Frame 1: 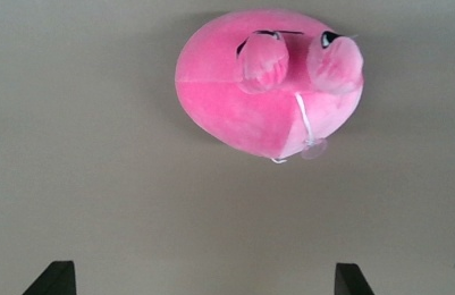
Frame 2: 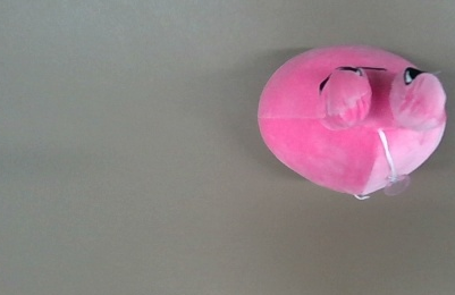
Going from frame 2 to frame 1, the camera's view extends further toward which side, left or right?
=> right
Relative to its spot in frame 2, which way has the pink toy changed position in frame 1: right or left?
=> left
